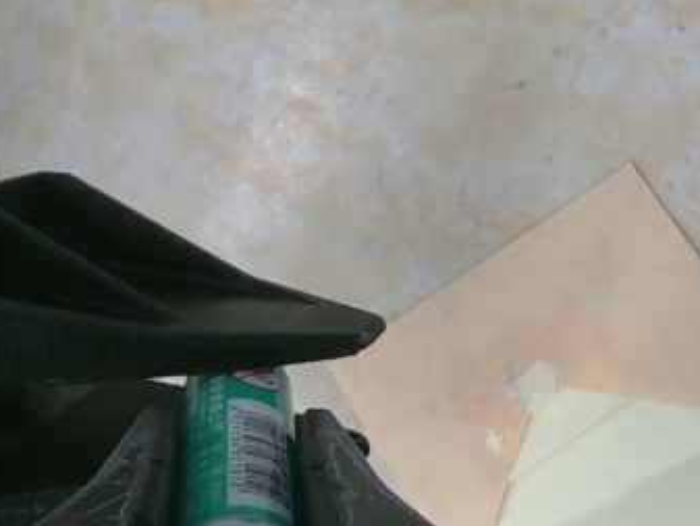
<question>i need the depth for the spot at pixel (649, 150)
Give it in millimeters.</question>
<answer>371</answer>
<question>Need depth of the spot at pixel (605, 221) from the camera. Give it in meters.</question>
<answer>0.377</answer>
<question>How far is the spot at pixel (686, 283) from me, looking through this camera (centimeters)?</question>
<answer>36.6</answer>
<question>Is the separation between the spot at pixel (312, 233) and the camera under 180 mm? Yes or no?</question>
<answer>No.</answer>
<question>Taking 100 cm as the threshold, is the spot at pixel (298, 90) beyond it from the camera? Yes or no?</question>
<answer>No.</answer>
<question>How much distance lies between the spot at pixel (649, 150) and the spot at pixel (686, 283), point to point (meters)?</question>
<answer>0.055</answer>
